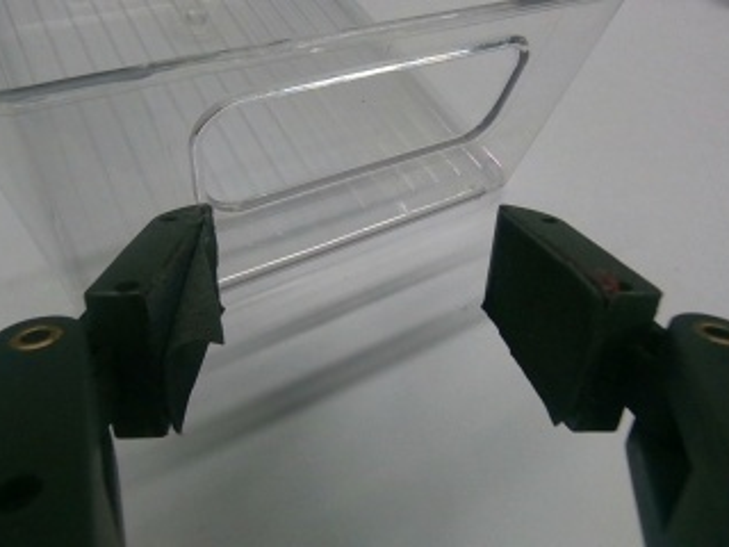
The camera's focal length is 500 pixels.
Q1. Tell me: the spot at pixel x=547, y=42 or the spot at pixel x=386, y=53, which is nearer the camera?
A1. spot at pixel x=386, y=53

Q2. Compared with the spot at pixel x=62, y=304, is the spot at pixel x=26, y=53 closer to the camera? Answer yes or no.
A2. no

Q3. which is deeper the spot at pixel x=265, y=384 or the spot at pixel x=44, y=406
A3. spot at pixel x=265, y=384

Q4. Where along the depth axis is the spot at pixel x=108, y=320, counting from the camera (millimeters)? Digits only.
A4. 71

